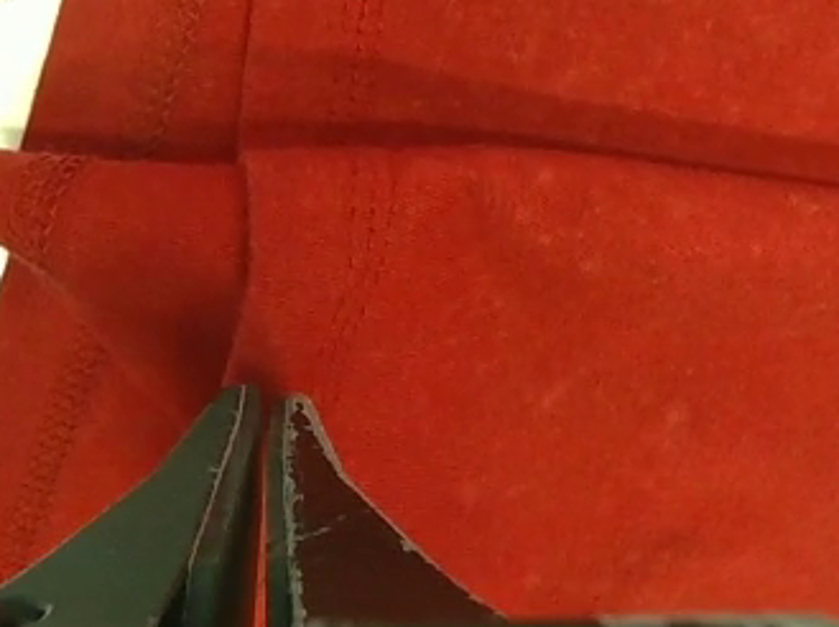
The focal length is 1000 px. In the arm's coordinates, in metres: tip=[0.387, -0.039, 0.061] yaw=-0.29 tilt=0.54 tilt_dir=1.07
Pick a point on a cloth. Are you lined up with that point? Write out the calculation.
Cloth: at (585, 70)
Spot straight below the gripper: (251, 338)
Error right in the picture ≈ 0.060 m
Error up in the picture ≈ 0.045 m
Picture right, in the arm's axes = (cos(yaw), sin(yaw)) = (cos(-0.29), sin(-0.29)) = (0.958, -0.286)
Picture up, in the arm's axes = (-sin(yaw), cos(yaw)) = (0.286, 0.958)
Move = error right × picture right + error up × picture up = 0.060 × (0.958, -0.286) + 0.045 × (0.286, 0.958) = (0.070, 0.026) m
New position = tip + move = (0.387, -0.039) + (0.070, 0.026) = (0.457, -0.013) m
Distance to move = √(0.070² + 0.026²) = 0.075 m
Lined up (within 0.02 m)? 0.075 ≥ 0.02, so no
